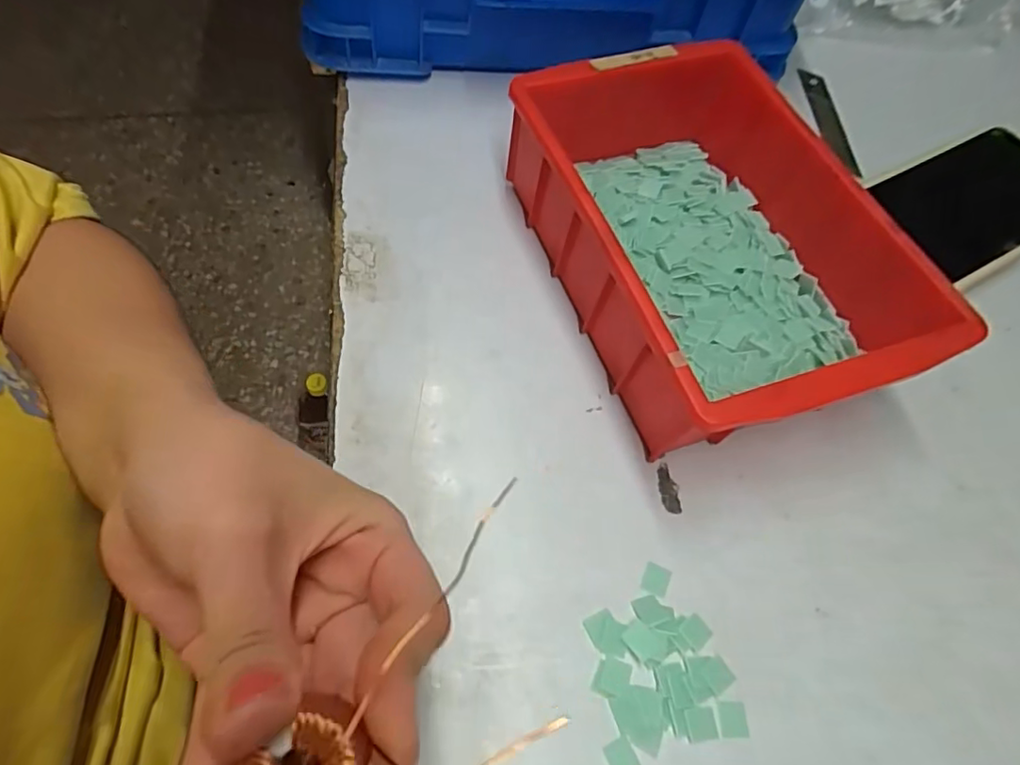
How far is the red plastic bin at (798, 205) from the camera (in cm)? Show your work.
Opposite edges: (638, 50), (822, 408)
Physical size ≈ 19.6 cm
Apparent size = √((822 − 638)² + (408 − 50)²) = 403 px
Focal length ≈ 570 px
Distance = focal length × physical size / apparent size = 570 × 19.6 / 403 = 27.7 cm
